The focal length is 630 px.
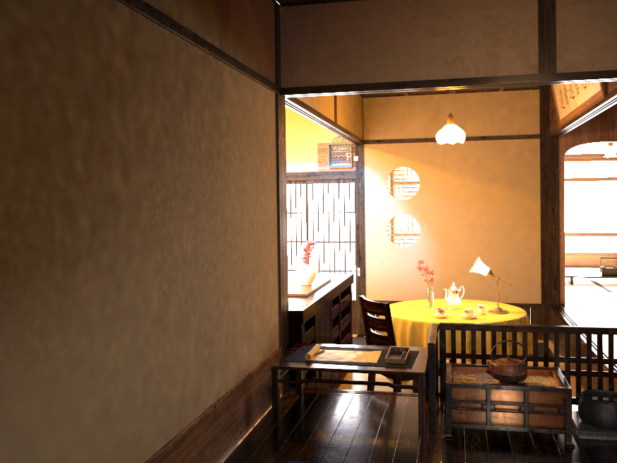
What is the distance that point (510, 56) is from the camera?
151 inches

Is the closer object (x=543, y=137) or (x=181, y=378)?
(x=181, y=378)

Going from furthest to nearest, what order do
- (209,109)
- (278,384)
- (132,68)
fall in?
(278,384), (209,109), (132,68)

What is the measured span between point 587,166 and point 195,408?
14631 millimetres

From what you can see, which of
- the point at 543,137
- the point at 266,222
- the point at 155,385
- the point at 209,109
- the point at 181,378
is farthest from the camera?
the point at 543,137

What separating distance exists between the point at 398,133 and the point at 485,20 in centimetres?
400

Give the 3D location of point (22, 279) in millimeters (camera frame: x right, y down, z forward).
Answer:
(-778, 130, 1724)

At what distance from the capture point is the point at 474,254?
773 centimetres

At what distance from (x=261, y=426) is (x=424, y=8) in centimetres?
276

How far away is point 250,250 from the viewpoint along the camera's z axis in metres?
3.61

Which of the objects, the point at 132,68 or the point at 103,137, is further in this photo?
the point at 132,68

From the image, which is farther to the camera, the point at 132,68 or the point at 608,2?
the point at 608,2

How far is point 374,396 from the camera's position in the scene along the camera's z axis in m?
4.13

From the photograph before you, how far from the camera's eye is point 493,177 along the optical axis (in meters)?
7.63

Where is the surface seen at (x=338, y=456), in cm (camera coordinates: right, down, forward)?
(15, 113, 319)

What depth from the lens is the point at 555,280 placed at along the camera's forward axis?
7520 mm

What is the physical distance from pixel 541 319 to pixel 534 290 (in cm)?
36

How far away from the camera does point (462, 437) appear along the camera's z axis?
3408 millimetres

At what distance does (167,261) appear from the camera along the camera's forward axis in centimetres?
258

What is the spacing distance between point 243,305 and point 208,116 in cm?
108

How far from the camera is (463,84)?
3.91 meters

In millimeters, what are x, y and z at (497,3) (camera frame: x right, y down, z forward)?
(1182, -1424, 3844)

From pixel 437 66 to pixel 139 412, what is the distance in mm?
2757
